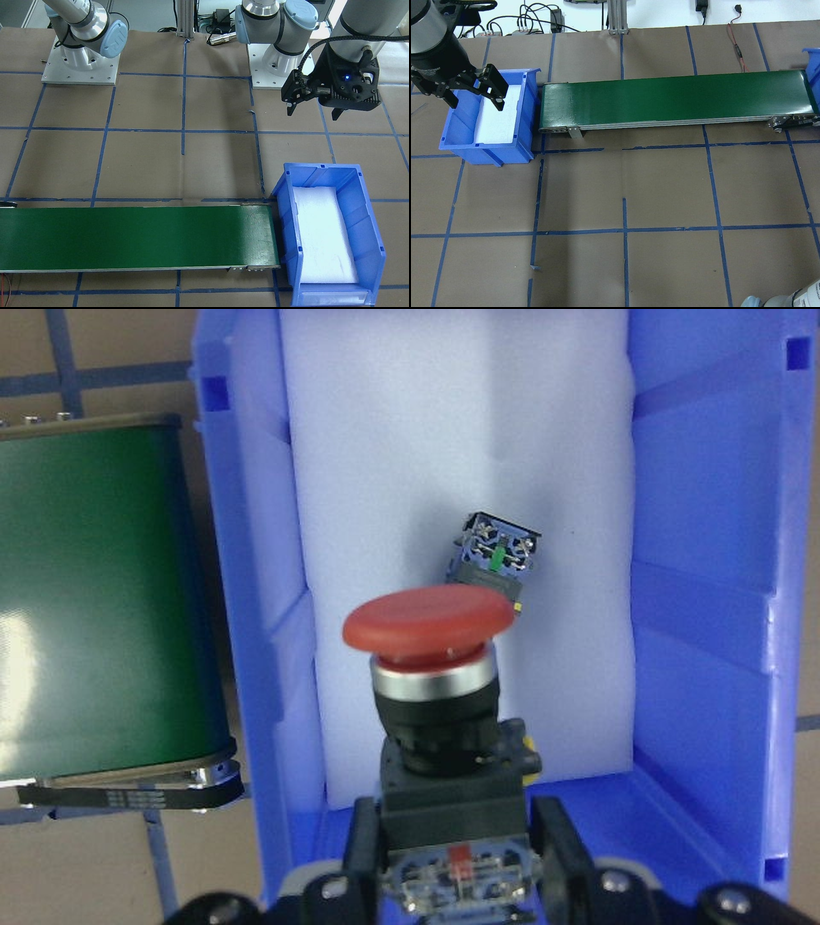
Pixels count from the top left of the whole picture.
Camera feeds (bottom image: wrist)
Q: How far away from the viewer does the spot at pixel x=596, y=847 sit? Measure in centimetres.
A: Around 29.3 cm.
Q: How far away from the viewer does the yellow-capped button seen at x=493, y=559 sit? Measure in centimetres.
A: Around 28.4 cm.
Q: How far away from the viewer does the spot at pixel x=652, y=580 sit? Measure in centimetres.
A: Around 30.3 cm.
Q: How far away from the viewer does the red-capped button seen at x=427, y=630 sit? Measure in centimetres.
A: Around 14.6 cm.
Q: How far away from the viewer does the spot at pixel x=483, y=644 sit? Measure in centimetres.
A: Around 15.5 cm.
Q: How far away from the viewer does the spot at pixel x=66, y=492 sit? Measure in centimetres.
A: Around 25.2 cm.
